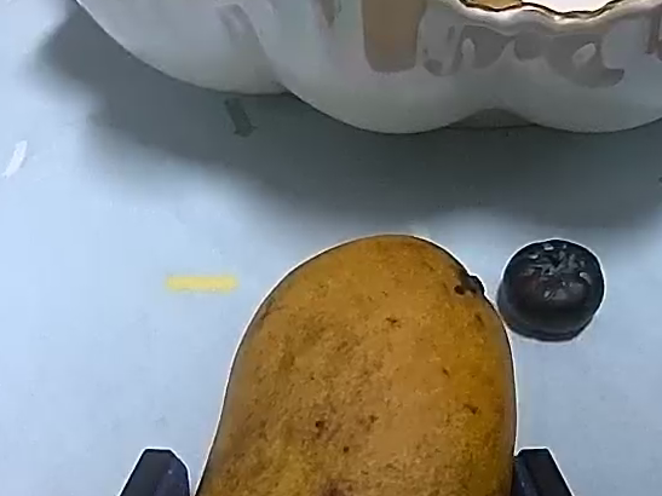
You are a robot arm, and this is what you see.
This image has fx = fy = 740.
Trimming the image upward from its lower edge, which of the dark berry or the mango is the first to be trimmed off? The mango
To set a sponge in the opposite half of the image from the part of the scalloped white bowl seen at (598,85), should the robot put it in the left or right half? Left
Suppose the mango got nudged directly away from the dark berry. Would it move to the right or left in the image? Left
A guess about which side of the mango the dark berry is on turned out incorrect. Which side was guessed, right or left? Left
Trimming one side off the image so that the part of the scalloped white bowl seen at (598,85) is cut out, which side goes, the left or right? Right
